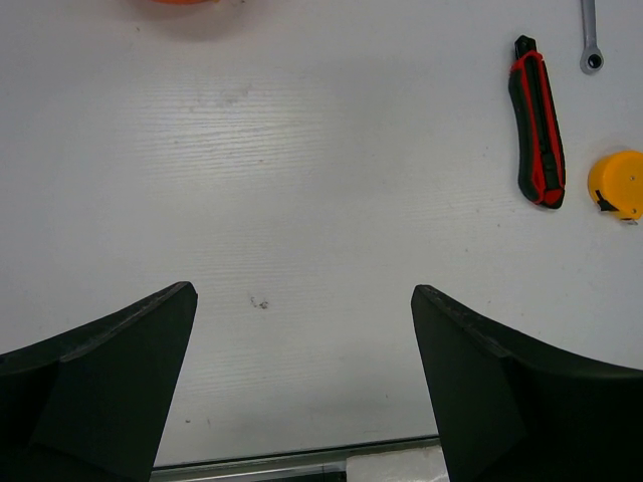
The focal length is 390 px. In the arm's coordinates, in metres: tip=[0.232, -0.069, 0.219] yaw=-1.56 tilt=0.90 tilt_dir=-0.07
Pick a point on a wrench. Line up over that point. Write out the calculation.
Wrench: at (593, 62)
Going straight down, the gripper lands at: (289, 269)
Gap right in the image ≈ 0.289 m
Gap up in the image ≈ 0.198 m
Image right, in the arm's axes = (cos(yaw), sin(yaw)) = (cos(-1.56), sin(-1.56)) = (0.011, -1.000)
Image up, in the arm's axes = (-sin(yaw), cos(yaw)) = (1.000, 0.011)
Move = gap right × image right + gap up × image up = 0.289 × (0.011, -1.000) + 0.198 × (1.000, 0.011) = (0.201, -0.287) m
New position = tip + move = (0.232, -0.069) + (0.201, -0.287) = (0.433, -0.356) m
Distance to move = √(0.201² + (-0.287)²) = 0.350 m
Lined up before the move (within 0.02 m)? 0.350 ≥ 0.02, so no
